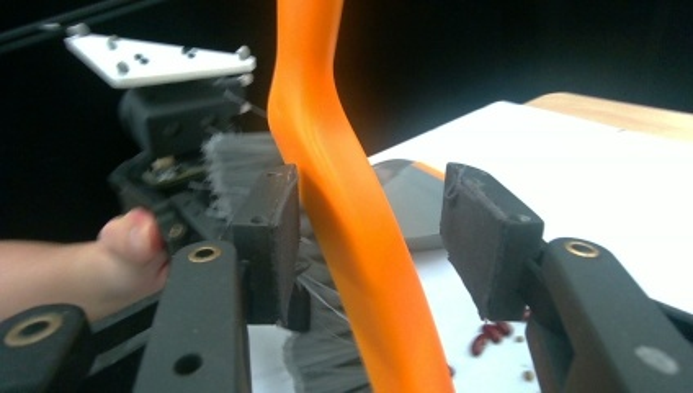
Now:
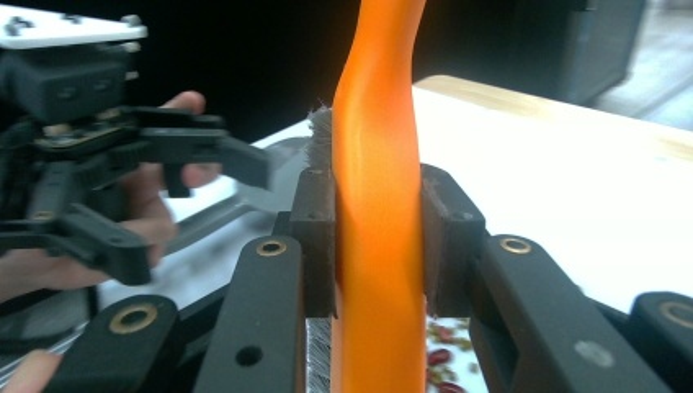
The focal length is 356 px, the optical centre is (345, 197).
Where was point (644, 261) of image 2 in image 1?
out of view
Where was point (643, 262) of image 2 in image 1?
out of view
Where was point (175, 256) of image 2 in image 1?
hidden
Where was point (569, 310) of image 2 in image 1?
on the gripper
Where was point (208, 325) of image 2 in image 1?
on the gripper
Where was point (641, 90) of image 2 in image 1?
out of view
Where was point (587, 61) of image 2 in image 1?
out of view
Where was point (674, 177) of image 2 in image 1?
out of view
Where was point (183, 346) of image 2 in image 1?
on the gripper
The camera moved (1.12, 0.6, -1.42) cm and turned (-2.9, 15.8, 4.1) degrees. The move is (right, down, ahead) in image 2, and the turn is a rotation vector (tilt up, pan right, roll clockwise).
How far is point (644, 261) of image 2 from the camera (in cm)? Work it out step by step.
In image 1: out of view, so can't triangulate
Estimated depth ≈ 24.9 cm
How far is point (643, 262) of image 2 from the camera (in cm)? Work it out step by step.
In image 1: out of view, so can't triangulate
Estimated depth ≈ 24.8 cm
